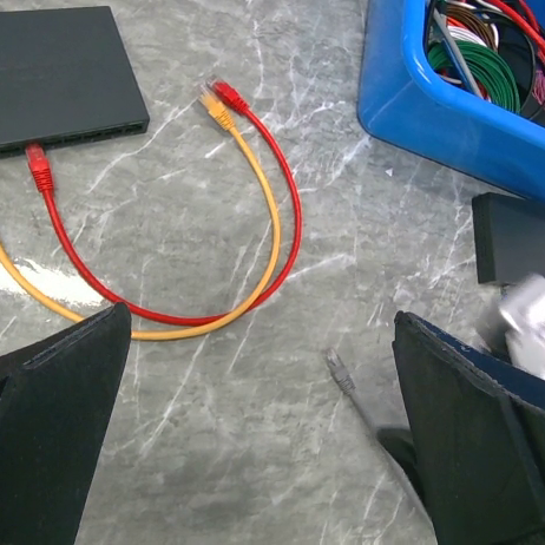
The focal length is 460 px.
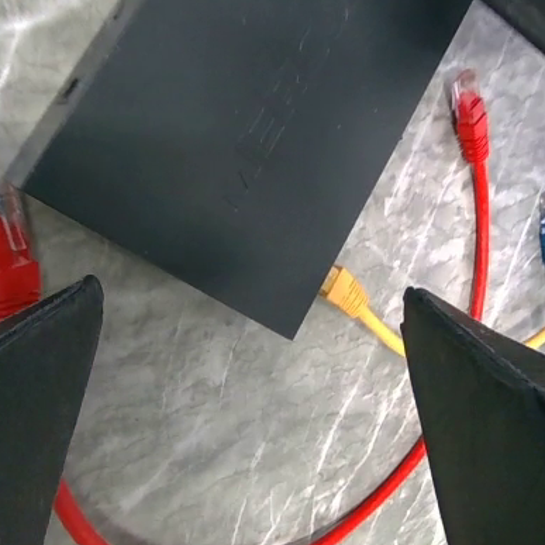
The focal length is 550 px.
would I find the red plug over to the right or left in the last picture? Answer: left
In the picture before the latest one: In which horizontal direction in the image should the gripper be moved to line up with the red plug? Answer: left
